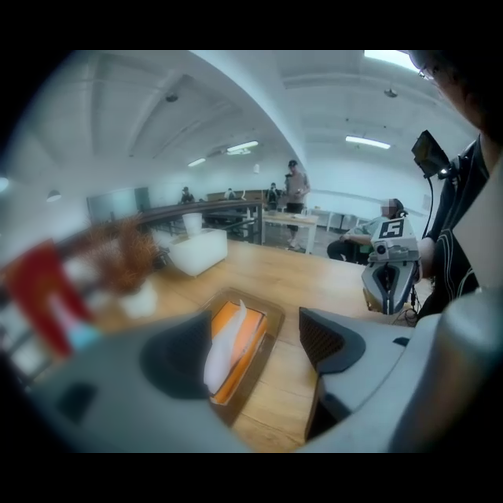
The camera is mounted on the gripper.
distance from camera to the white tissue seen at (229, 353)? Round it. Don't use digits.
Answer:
Thirteen centimetres
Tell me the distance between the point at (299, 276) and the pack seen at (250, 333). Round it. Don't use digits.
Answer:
Thirty-two centimetres
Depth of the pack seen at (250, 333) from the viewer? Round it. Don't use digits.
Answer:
Seventeen centimetres
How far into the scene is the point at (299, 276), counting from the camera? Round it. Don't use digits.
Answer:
Forty-three centimetres
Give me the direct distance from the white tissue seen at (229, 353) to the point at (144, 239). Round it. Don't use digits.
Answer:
Thirty-two centimetres
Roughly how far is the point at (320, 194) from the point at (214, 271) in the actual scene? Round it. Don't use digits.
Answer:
Four hundred sixty-two centimetres
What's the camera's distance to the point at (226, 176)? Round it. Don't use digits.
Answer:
Four hundred sixty-nine centimetres
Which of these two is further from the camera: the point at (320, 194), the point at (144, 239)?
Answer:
The point at (320, 194)
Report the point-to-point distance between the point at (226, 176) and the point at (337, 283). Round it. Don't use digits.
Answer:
Five hundred seventy-four centimetres
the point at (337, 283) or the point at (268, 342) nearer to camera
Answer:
The point at (268, 342)
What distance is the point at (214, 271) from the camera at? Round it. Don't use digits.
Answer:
Forty-five centimetres
